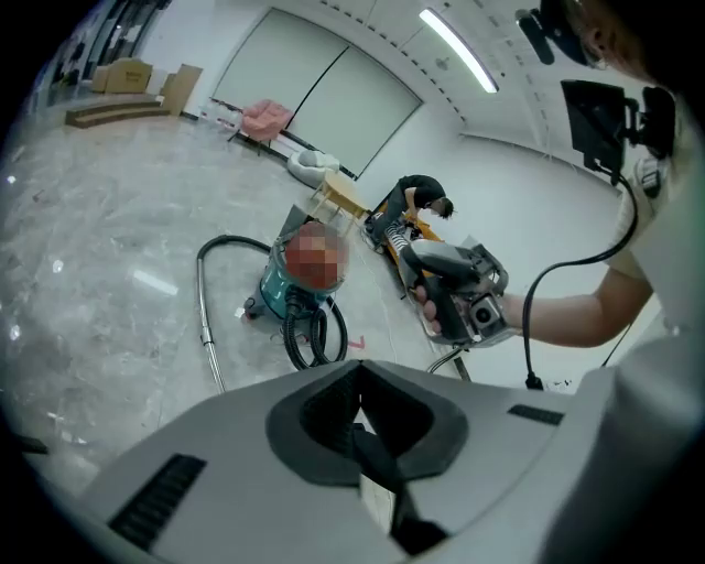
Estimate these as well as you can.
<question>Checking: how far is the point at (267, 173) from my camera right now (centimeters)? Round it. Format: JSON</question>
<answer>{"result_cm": 179}</answer>
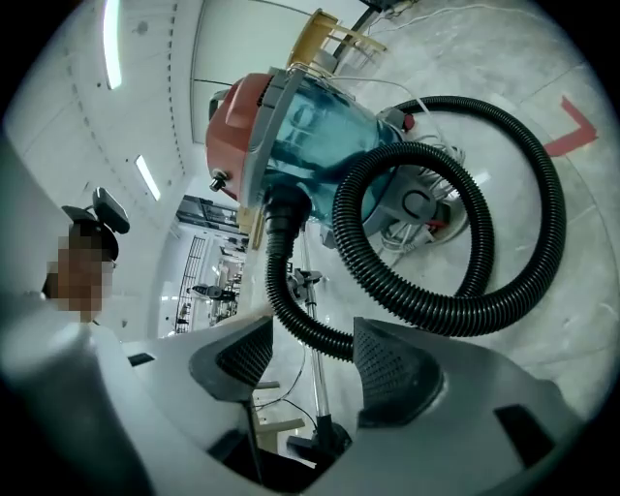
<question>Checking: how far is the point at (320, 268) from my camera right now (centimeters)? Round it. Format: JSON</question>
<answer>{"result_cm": 68}</answer>
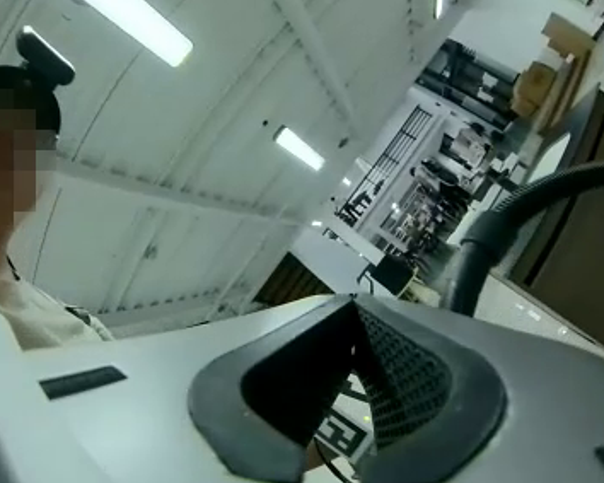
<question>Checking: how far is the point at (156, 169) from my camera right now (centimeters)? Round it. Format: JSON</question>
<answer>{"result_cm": 203}</answer>
